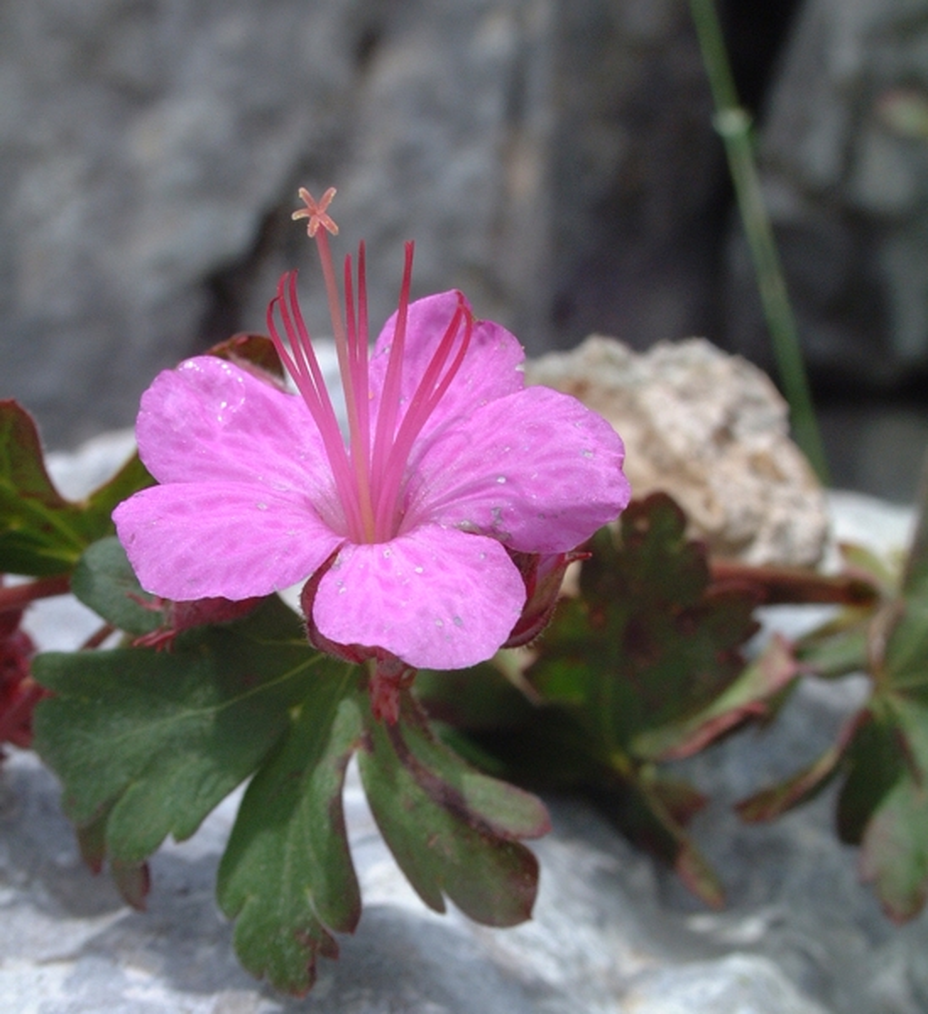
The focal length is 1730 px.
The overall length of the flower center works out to 0.7 in.
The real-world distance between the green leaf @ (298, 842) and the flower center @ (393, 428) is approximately 0.8 in.
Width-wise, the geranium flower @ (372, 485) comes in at 0.9 in.
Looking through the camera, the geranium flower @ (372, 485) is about 3.3 in away.
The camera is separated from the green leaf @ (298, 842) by 3.3 in.
